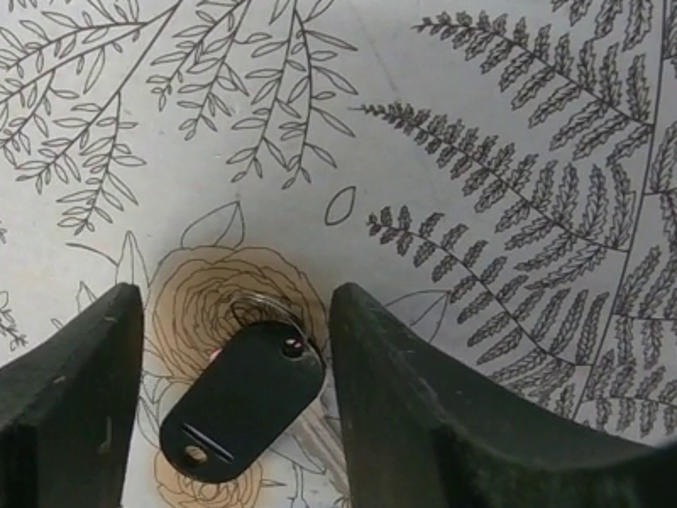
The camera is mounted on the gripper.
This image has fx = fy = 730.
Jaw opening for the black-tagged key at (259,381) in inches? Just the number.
0.8
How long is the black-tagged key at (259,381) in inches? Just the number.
1.6
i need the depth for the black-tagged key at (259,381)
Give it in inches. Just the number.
6.1
